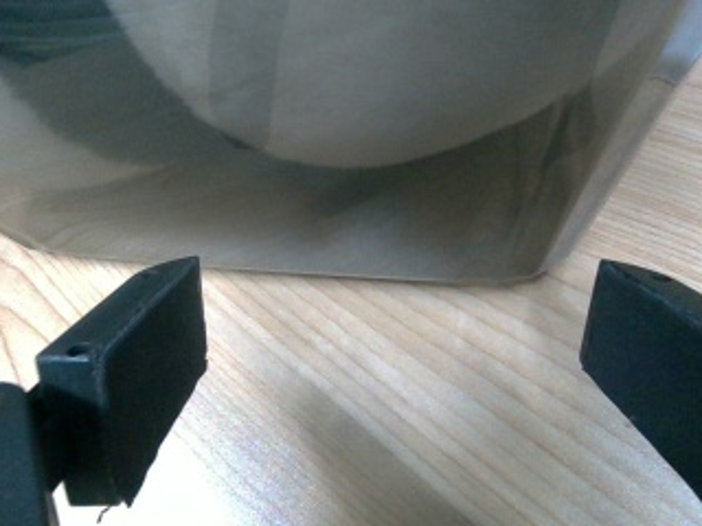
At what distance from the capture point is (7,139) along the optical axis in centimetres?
9.0

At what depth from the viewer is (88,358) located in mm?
61

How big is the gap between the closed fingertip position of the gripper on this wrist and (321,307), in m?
0.03

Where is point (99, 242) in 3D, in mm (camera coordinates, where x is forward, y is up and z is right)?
(144, 6, -77)

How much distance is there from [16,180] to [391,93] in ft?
0.29

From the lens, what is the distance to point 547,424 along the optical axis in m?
0.11

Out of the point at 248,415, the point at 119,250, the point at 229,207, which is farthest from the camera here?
the point at 119,250

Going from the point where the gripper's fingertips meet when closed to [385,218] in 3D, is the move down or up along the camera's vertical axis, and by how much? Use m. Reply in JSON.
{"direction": "up", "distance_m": 0.018}

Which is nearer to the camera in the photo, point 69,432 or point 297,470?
point 69,432

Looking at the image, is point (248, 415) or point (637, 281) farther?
point (248, 415)

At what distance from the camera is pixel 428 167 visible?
8.0cm

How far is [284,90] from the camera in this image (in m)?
0.07

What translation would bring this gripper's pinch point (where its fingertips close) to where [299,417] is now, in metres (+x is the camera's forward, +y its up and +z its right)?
(0.013, -0.032, -0.021)

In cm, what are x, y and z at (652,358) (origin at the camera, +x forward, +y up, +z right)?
(7.6, -1.5, 4.8)

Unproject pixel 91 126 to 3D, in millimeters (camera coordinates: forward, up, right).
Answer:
(82, 24, -46)

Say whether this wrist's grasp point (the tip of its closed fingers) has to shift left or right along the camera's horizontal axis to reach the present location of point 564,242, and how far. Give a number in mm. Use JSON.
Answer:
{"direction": "right", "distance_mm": 39}

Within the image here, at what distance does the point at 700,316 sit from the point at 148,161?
9.6 centimetres

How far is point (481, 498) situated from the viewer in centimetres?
10.8

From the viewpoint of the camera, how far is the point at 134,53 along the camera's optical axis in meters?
0.07

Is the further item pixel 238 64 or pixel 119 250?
pixel 119 250

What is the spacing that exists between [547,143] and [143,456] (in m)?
0.08

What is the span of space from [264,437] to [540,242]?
0.274 ft

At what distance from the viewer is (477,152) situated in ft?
0.25

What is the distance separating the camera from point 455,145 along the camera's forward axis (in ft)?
0.24

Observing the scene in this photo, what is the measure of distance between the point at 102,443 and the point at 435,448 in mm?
78

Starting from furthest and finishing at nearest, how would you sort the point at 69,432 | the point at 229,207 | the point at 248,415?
the point at 248,415, the point at 229,207, the point at 69,432
